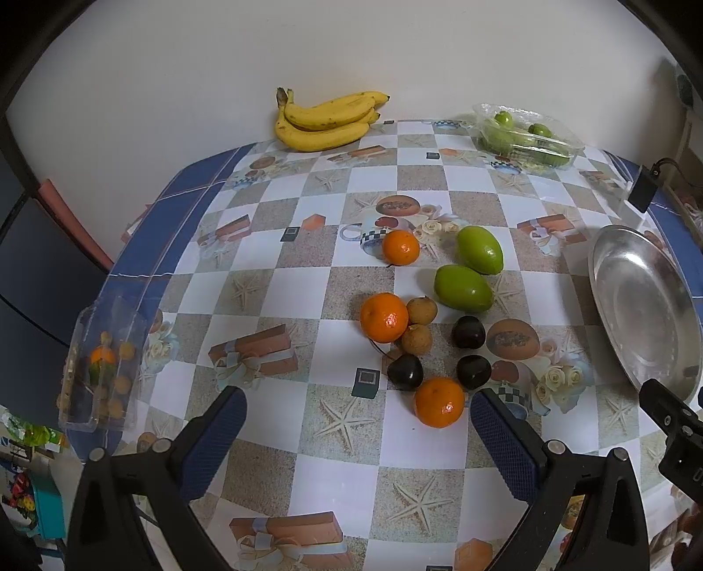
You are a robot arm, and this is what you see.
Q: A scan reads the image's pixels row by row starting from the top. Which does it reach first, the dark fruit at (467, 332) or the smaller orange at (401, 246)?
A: The smaller orange
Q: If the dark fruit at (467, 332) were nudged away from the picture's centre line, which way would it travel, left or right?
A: Right
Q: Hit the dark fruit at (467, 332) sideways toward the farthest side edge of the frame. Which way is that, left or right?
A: Left
